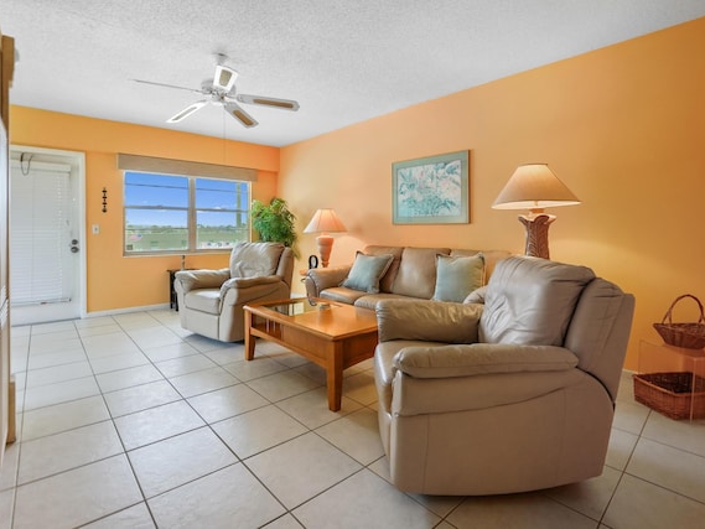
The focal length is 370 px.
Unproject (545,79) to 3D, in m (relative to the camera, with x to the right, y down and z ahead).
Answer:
(1.61, -1.54, 3.14)

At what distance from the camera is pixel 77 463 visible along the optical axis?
5.37 feet

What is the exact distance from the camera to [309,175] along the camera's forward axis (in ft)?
18.1

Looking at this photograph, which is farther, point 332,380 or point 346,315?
point 346,315

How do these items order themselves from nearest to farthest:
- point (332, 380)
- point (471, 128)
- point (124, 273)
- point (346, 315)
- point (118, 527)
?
point (118, 527) → point (332, 380) → point (346, 315) → point (471, 128) → point (124, 273)

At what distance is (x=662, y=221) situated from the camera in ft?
8.62

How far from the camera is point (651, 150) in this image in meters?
2.66

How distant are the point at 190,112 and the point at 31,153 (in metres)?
2.46

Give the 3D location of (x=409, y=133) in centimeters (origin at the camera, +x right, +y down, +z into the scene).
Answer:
(63, -147, 415)

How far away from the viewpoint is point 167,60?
293cm

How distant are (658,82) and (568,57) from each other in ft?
2.21

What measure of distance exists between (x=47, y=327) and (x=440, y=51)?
4.78 m

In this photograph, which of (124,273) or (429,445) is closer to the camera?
(429,445)

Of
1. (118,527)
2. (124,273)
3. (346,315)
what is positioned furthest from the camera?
(124,273)

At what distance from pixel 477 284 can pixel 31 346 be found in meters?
4.04

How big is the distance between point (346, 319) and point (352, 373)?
48cm

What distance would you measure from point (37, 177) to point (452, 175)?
4.69 metres

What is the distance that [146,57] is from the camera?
2.88 m

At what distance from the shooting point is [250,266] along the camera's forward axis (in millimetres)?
3966

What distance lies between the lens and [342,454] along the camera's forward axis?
1765 millimetres

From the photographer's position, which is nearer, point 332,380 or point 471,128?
point 332,380

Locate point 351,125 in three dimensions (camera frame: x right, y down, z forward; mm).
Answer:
(-22, -1813, 4823)

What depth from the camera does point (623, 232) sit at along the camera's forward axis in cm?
280
